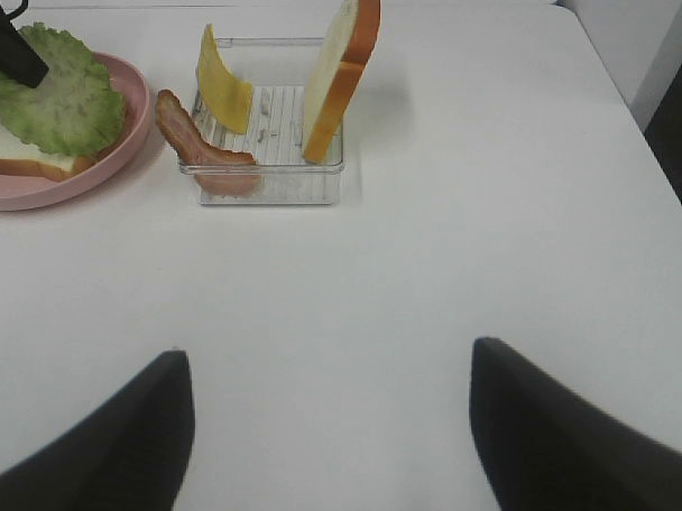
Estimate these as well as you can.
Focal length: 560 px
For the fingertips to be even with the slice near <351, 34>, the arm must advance 32.7 cm.
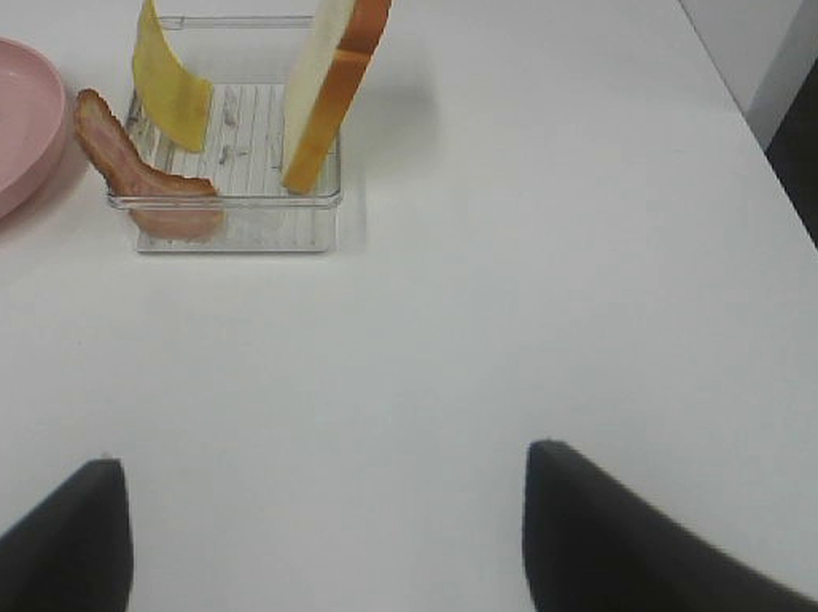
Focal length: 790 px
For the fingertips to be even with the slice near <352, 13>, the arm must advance 32.4 cm.
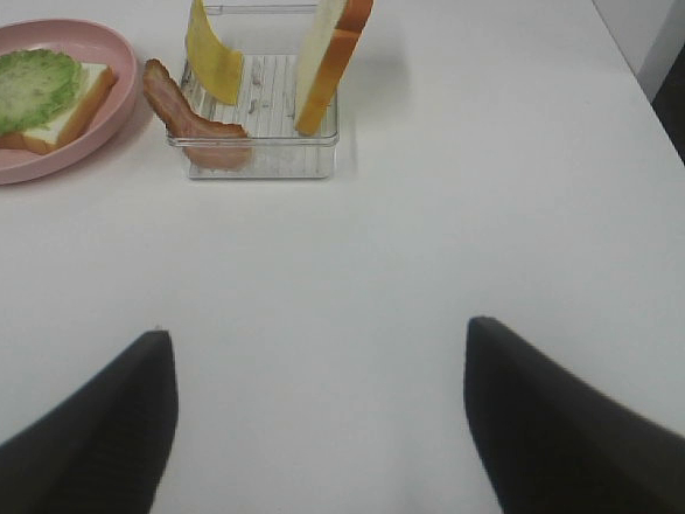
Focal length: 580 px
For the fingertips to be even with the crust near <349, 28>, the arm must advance 32.4 cm.
